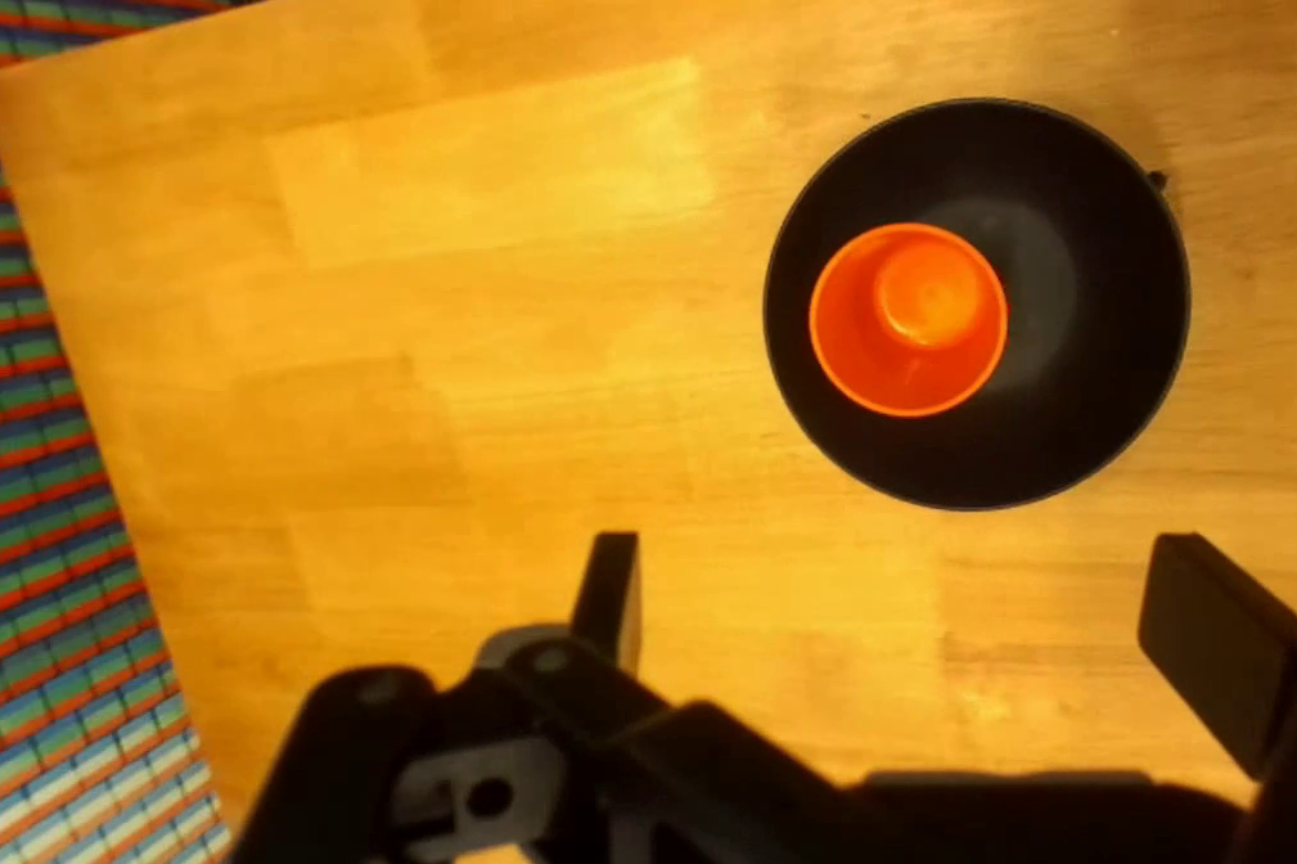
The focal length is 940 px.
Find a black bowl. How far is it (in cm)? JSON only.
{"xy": [1091, 374], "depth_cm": 42.9}
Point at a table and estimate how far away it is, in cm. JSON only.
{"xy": [449, 423], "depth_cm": 57.0}
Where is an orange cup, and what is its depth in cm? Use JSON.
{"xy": [909, 322], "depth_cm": 46.1}
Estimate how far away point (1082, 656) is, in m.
0.50
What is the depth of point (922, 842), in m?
0.08
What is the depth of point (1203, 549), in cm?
14.6
